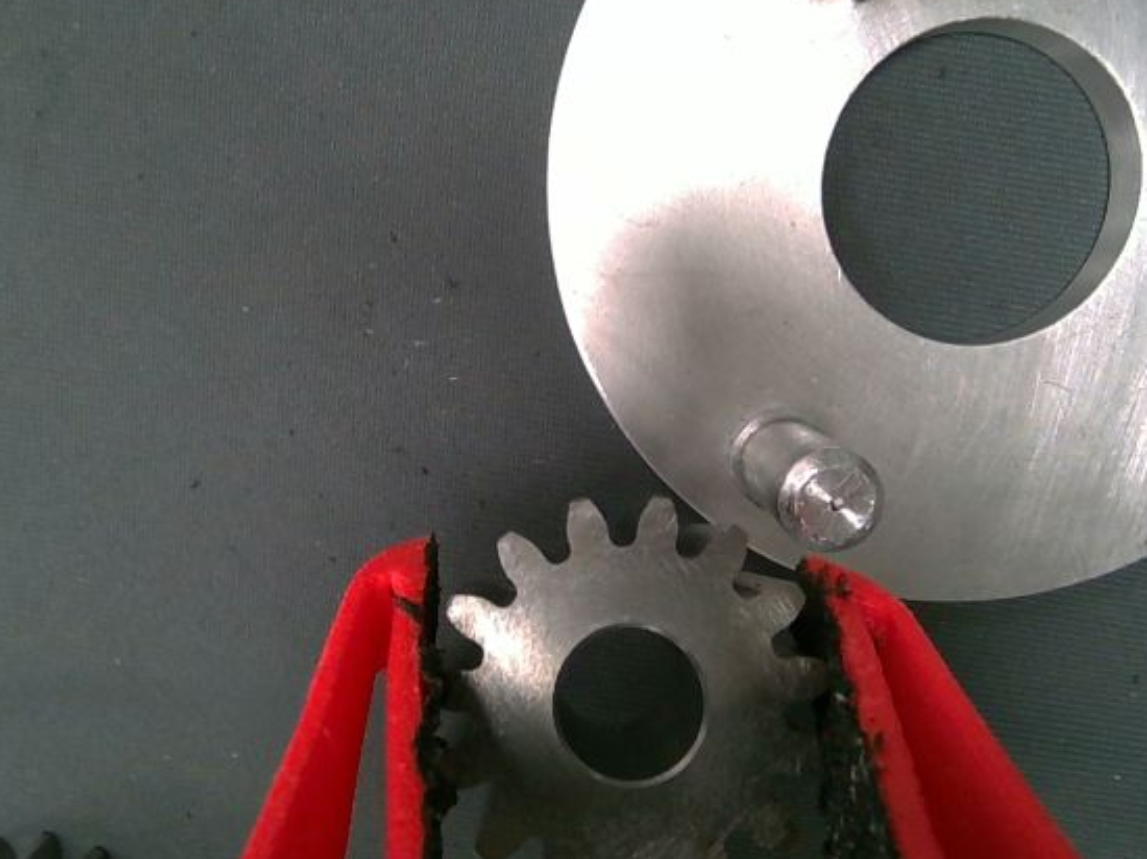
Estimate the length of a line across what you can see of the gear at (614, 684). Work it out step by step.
Actual span ~ 3.5 cm
Edge pixels: (464, 687), (825, 682)
Apparent span = sqrt((825 - 464)**2 + (687 - 682)**2) = 361 px
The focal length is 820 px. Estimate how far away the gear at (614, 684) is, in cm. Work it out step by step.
Distance from the camera = focal length * actual span / apparent span = 820 * 3.5 / 361 = 8.0 cm
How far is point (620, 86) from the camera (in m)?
0.129
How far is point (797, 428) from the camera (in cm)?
13.1
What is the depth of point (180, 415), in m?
0.144
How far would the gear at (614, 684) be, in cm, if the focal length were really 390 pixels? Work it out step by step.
Distance from the camera = focal length * actual span / apparent span = 390 * 3.5 / 361 = 3.8 cm
